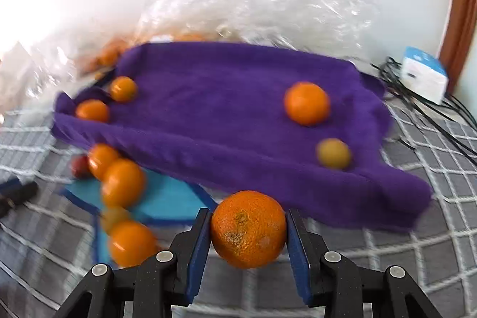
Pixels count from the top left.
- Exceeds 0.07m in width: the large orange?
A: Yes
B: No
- B: No
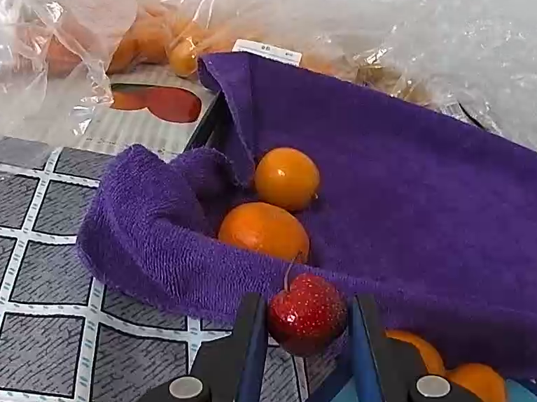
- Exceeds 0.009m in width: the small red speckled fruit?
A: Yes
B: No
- A: Yes
